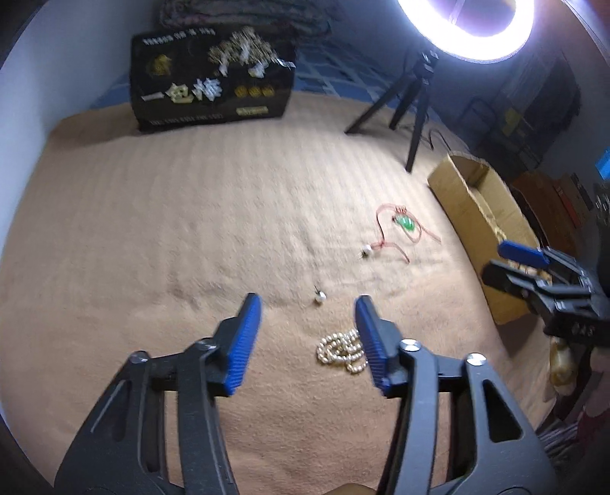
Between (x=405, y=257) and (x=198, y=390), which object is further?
(x=405, y=257)

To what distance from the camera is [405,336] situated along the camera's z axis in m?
0.199

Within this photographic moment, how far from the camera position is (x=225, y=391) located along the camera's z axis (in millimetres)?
59

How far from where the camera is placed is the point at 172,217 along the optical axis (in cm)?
20.9

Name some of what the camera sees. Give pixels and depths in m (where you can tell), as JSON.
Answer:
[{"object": "ring-light tripod", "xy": [418, 114]}, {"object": "loose pearl earring", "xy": [319, 296], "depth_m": 0.199}, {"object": "open cardboard box", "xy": [463, 190], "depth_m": 0.259}, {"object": "pearl necklace", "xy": [341, 352]}, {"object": "black bag", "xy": [212, 82], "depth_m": 0.248}]

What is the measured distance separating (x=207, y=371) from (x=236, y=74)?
33.7 centimetres

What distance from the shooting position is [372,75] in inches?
26.88

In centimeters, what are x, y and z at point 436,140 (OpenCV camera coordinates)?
(30.8, -23.4, 45.3)

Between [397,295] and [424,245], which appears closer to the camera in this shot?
[397,295]

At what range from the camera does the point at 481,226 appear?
0.787ft

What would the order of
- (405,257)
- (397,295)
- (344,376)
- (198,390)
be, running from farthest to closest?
(405,257), (397,295), (344,376), (198,390)

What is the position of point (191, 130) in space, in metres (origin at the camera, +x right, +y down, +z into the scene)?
(-0.164, -0.158, 0.284)

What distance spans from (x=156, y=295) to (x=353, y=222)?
0.214 meters

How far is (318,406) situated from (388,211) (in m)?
0.232

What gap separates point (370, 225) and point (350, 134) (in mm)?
188

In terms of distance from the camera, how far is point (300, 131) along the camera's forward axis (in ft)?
1.088

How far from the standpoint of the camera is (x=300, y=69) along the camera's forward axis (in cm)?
54.3

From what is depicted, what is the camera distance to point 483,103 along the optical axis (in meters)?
1.234
